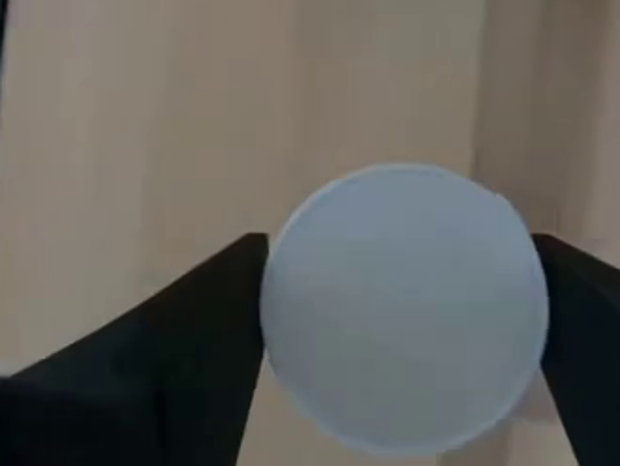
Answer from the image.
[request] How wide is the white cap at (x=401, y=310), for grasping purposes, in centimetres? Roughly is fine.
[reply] About 4 cm, judging by the image.
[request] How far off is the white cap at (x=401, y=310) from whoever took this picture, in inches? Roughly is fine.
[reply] The camera is 3 in from the white cap at (x=401, y=310).
